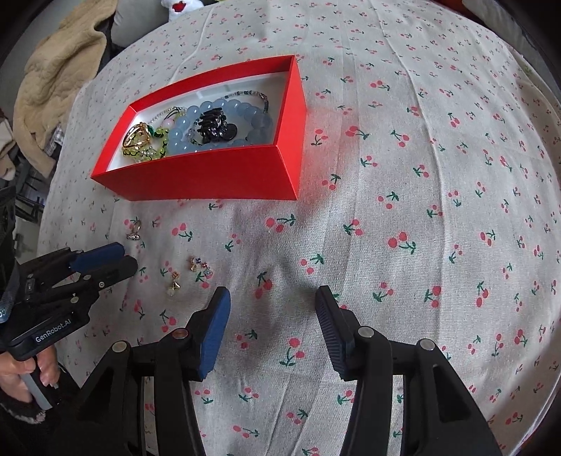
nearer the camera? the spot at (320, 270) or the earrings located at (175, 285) the spot at (320, 270)
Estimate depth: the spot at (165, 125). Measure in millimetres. 145 mm
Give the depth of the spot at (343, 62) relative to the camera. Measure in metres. 0.160 m
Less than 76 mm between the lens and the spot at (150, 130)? no
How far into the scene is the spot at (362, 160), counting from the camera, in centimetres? 13.4 cm
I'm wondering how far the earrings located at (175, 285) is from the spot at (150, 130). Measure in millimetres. 131 mm
